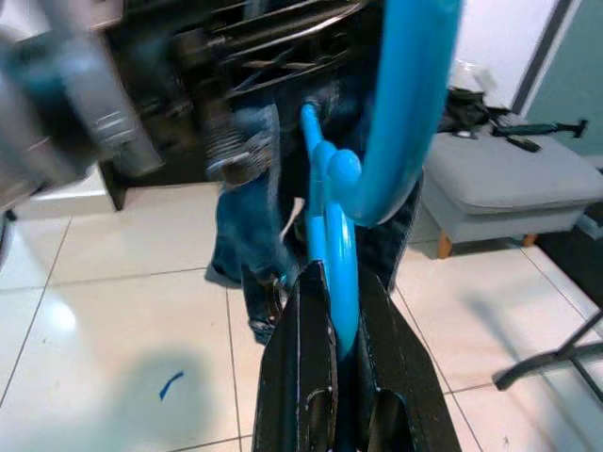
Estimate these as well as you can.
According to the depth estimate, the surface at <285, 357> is 6.9 centimetres from the camera.
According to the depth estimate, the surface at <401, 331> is 7.6 centimetres from the camera.
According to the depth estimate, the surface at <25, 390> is 92.9 centimetres from the camera.
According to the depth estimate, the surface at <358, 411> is 7.0 centimetres from the camera.
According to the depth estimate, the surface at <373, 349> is 7.0 centimetres from the camera.
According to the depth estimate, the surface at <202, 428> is 89.7 centimetres from the camera.
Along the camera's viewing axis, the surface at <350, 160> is 7.8 centimetres out.
